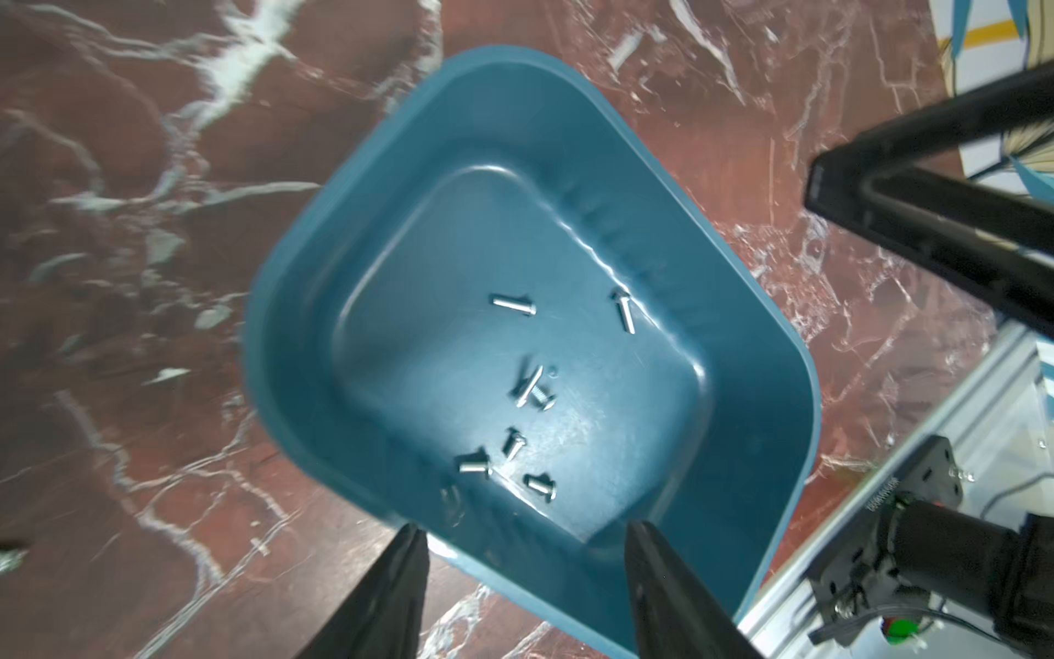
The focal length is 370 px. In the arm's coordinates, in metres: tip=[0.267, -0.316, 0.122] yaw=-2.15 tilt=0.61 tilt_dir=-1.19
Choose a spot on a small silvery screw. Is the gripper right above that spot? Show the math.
Small silvery screw: pixel (543, 486)
Going straight down, the gripper lands at: (453, 437)
Error right in the picture: about 0.050 m
Error up in the picture: about -0.028 m
Picture right, in the arm's axes = (cos(yaw), sin(yaw)) = (cos(-2.15), sin(-2.15)) = (-0.547, -0.837)
Picture up, in the arm's axes = (-sin(yaw), cos(yaw)) = (0.837, -0.547)
Move = error right * picture right + error up * picture up = 0.050 * (-0.547, -0.837) + (-0.028) * (0.837, -0.547) = (-0.051, -0.027) m
Target = tip + move = (0.267, -0.316) + (-0.051, -0.027) = (0.216, -0.343) m
Length of the move = sqrt((-0.051)^2 + (-0.027)^2) = 0.058 m
Lined up (within 0.02 m)? 0.058 >= 0.02, so no
